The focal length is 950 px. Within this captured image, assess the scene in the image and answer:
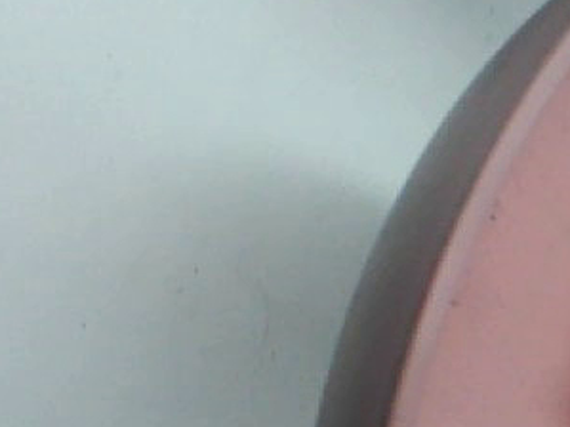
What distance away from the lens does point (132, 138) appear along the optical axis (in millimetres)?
277

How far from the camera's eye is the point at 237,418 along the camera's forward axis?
0.305m

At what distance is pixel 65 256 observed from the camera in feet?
0.880

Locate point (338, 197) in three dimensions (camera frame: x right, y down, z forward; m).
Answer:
(0.018, -0.005, 0.322)

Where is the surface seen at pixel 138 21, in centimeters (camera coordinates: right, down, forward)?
(-4.1, -5.4, 27.6)

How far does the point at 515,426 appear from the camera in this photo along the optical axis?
13.7 centimetres

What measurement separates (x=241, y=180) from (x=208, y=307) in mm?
41

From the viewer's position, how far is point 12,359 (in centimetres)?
26.2

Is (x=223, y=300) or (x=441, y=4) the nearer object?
(x=223, y=300)

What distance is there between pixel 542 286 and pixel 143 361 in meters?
0.168

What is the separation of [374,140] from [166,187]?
3.19 inches

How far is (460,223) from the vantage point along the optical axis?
97mm

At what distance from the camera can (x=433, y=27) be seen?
340mm

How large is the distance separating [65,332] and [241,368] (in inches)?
2.39

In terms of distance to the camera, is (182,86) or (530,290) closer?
(530,290)

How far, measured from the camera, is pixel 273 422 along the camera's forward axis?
1.025 ft

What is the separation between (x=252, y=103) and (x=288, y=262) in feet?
0.173

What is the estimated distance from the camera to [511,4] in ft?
1.187

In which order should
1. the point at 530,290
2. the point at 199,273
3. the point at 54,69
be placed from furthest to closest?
the point at 199,273
the point at 54,69
the point at 530,290

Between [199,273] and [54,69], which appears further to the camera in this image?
[199,273]

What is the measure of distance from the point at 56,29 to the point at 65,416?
10.7 cm

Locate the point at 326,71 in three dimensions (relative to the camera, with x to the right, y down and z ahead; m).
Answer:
(0.014, -0.046, 0.315)

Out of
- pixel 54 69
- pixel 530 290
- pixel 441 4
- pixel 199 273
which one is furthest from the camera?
pixel 441 4
